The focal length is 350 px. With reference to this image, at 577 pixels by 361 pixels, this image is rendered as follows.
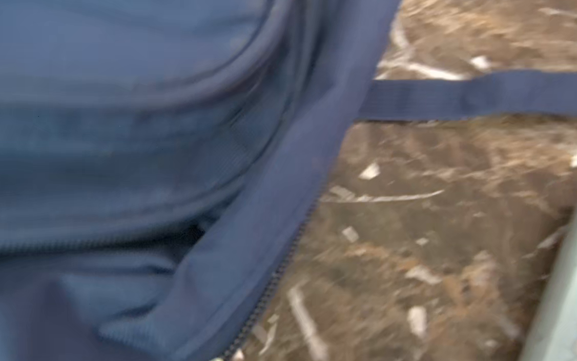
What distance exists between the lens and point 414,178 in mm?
191

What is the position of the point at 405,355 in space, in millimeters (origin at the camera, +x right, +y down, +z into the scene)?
(50, 73, 165)

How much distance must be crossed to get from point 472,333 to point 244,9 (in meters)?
0.162

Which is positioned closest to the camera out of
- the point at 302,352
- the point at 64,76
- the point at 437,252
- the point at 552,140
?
the point at 64,76

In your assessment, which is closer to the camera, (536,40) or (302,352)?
(302,352)

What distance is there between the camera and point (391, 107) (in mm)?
200

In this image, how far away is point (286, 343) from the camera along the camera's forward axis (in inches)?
6.24

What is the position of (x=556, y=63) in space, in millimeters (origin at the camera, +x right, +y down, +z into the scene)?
(145, -60, 223)

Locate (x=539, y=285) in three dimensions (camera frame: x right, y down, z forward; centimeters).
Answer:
(11.3, 4.6, 18.3)

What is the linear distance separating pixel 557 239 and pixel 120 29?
0.693 ft

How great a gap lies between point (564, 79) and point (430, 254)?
0.120m

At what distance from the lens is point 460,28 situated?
0.223m

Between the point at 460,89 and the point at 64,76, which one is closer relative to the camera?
the point at 64,76

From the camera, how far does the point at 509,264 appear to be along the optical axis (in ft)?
0.604

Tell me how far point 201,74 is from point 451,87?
0.158 meters

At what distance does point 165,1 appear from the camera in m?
0.100

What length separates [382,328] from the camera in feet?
0.547

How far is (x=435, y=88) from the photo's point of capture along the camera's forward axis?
0.678 feet

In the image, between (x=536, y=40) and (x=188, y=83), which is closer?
(x=188, y=83)

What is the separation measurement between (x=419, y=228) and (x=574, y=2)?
0.545ft

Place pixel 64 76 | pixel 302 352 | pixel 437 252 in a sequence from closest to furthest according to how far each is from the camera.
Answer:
1. pixel 64 76
2. pixel 302 352
3. pixel 437 252

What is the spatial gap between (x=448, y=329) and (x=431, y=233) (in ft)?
0.134

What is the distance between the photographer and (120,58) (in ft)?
0.289
